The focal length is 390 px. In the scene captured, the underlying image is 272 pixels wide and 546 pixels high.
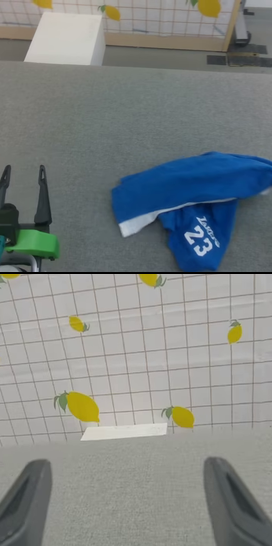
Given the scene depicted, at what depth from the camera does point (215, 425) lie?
0.97 metres

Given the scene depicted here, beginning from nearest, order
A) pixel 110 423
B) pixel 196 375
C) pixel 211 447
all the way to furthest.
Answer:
pixel 211 447 → pixel 196 375 → pixel 110 423

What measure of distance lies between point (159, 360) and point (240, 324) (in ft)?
0.64

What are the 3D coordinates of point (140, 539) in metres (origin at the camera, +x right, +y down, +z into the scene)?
(0.003, 0.100, 0.293)

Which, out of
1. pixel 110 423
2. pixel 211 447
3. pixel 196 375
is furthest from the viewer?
pixel 110 423

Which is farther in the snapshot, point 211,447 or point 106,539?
point 211,447

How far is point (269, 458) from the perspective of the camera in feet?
1.26

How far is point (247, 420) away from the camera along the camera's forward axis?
963mm

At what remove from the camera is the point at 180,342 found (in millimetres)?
912

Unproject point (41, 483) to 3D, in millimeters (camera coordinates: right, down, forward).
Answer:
(-24, 19, 95)

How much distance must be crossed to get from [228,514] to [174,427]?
90.2 centimetres

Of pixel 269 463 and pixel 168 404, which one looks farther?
pixel 168 404

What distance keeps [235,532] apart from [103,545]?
224 mm

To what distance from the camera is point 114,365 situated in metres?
0.95

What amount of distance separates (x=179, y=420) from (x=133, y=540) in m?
0.71

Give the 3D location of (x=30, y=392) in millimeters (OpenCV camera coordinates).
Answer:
(-281, -48, 1004)

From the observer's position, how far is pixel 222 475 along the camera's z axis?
10.2 centimetres

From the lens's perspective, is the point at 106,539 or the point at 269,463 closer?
the point at 106,539

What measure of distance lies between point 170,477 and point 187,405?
618mm

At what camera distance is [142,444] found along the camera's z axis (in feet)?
1.48

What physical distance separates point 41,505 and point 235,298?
847 millimetres

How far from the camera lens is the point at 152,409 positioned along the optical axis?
3.242 feet

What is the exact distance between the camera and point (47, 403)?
101.1 centimetres
